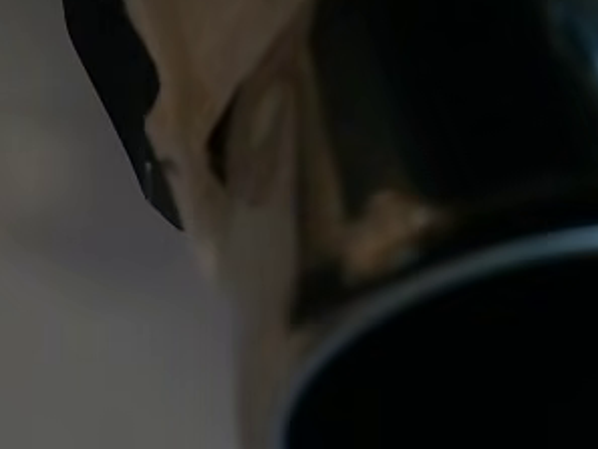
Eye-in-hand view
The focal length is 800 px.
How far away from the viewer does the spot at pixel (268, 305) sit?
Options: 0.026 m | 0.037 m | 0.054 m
0.054 m

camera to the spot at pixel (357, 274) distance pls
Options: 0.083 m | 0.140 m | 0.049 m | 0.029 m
0.049 m

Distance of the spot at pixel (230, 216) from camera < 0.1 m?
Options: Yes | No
Yes

